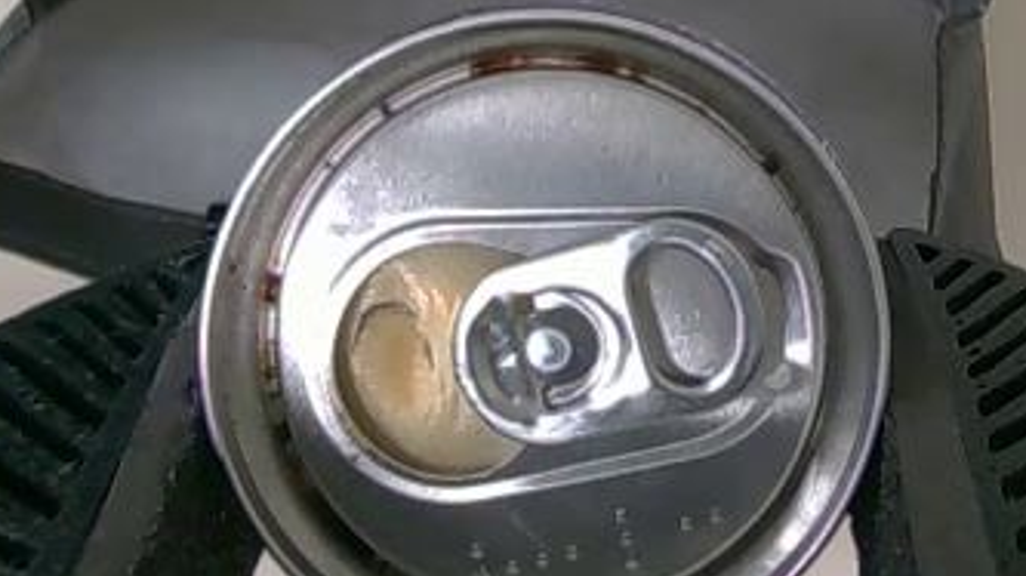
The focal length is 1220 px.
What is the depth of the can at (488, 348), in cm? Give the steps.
Real size ≈ 5.5 cm
Edges: (201, 348), (885, 348)
Apparent size = 885 - 201 = 684 px
Distance from the camera = focal length * real size / apparent size = 1220 * 5.5 / 684 = 9.8 cm
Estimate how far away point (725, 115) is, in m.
0.10
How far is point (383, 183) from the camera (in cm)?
10.0
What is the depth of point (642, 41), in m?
0.10
